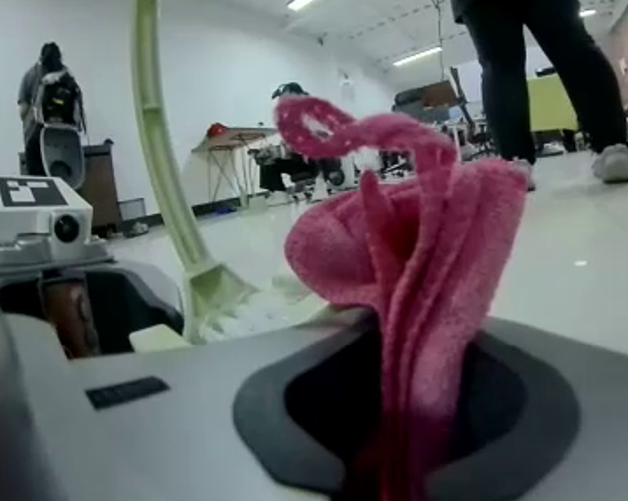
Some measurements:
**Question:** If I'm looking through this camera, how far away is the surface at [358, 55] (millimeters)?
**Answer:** Depth: 4780 mm.

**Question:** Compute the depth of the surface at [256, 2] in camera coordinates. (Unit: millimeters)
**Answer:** 2981 mm.

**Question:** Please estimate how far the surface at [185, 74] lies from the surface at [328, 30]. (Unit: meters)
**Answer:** 2.920 m

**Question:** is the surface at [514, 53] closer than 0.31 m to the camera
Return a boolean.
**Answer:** False

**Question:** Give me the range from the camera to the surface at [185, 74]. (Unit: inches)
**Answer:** That's 109.1 in.

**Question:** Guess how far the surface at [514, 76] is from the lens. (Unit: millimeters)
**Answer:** 517 mm from the camera.

